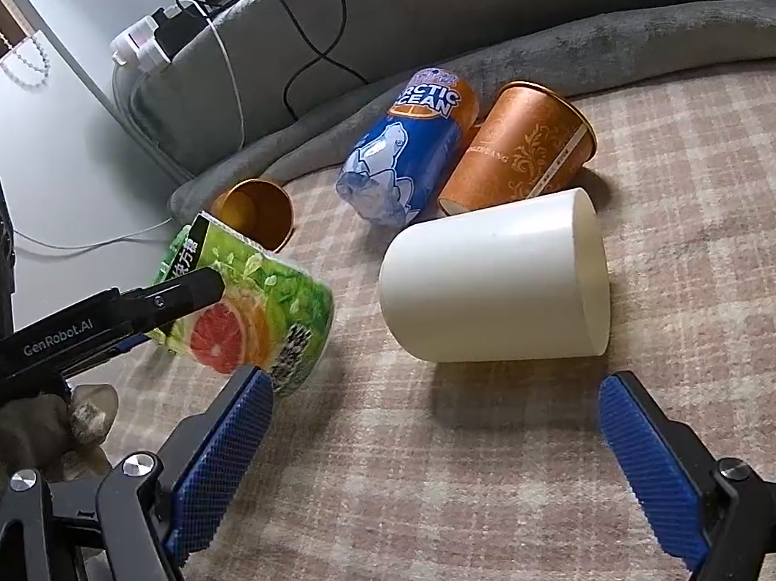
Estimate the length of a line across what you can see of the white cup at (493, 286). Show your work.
Actual size: about 6.6 cm
Edge pixels: (489, 208), (497, 359)
Apparent size = sqrt((497 - 489)^2 + (359 - 208)^2) = 151 px
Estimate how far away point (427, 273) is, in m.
0.19
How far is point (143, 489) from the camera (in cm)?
6.2
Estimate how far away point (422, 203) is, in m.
0.32
